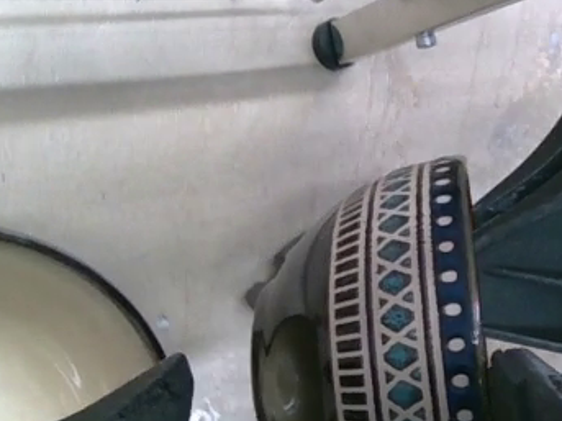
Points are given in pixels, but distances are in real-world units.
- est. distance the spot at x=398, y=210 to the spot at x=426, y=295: 2.3cm
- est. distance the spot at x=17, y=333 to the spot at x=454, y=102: 24.4cm
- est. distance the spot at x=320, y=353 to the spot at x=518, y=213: 9.1cm
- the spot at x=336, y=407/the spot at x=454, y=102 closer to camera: the spot at x=336, y=407
